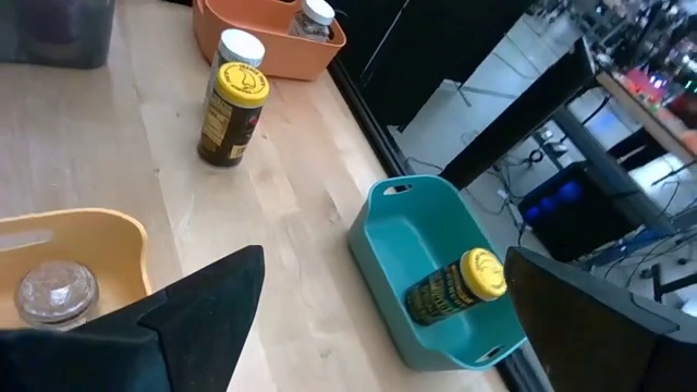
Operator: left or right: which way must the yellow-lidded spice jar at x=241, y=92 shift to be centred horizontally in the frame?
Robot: Right
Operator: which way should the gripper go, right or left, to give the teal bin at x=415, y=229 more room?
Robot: Left
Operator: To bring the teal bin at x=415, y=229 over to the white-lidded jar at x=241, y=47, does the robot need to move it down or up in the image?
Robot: Up
